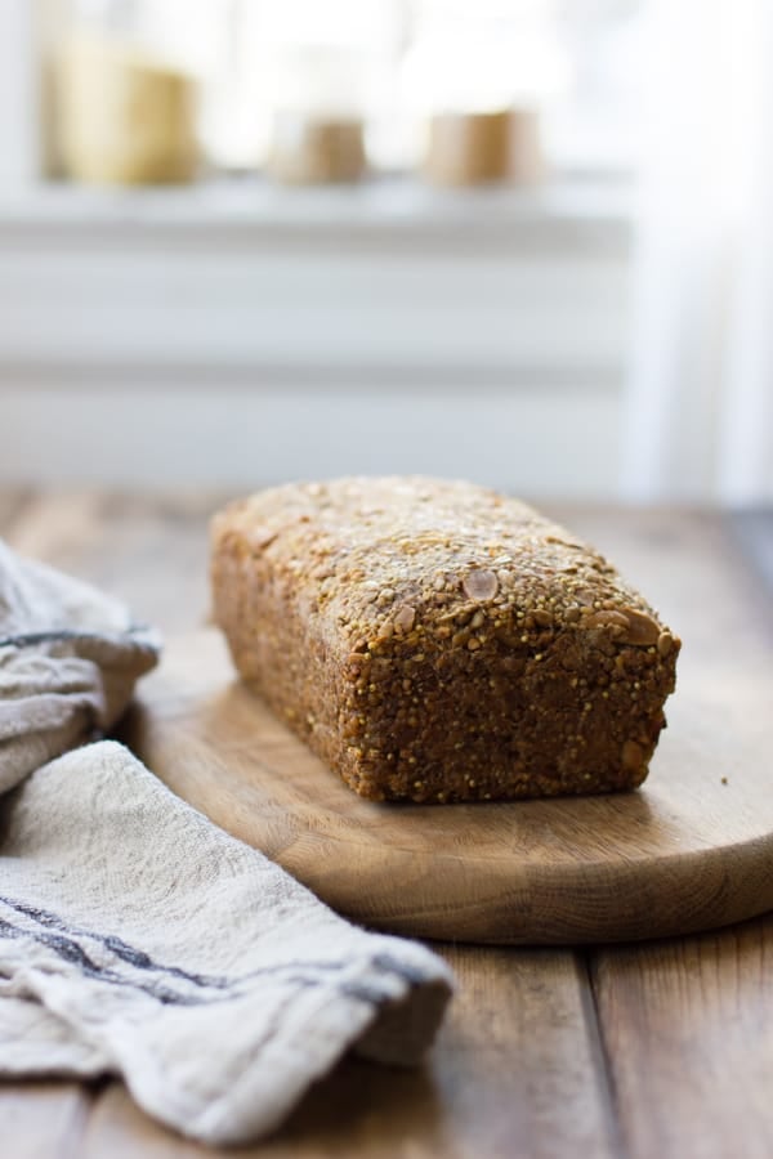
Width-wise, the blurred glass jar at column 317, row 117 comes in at 0.09 meters.
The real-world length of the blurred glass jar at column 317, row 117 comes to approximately 0.14 meters.
